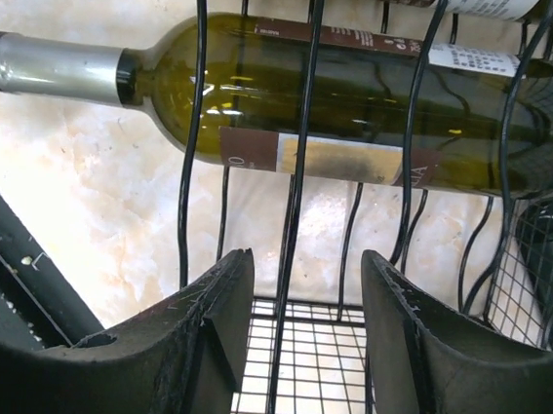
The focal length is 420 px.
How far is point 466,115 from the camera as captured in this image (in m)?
0.19

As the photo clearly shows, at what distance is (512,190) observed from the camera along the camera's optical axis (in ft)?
0.67

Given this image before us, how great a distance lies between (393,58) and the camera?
0.19 metres

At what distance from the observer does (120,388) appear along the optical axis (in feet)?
0.17

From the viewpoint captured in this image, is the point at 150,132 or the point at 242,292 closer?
the point at 242,292

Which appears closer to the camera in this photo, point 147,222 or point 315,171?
point 315,171

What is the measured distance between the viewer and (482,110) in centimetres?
18.6

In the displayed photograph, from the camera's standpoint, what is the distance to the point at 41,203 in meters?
0.29

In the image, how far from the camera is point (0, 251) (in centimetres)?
30.2

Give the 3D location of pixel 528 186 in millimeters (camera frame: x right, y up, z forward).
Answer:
(129, 10, 204)

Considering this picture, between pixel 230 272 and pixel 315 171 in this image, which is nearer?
pixel 230 272

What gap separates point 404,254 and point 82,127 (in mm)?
223

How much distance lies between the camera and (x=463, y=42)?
9.67 inches

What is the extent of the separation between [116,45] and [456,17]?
20.2cm

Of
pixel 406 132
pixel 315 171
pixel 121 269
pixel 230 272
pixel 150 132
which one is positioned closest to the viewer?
pixel 230 272

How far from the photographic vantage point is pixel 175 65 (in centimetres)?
19.3

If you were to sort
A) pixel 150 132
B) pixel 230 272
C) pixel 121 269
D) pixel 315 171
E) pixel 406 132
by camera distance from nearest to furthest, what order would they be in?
pixel 230 272, pixel 406 132, pixel 315 171, pixel 150 132, pixel 121 269

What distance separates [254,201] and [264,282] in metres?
0.06

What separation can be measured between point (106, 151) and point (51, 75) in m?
0.08

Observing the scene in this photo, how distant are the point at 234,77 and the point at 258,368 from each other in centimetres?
21.6

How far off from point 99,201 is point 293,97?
0.16 m

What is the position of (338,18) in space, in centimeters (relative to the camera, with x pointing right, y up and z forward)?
(3.7, 11.3, 24.7)

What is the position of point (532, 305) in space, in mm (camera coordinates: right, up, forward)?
(183, -71, 287)
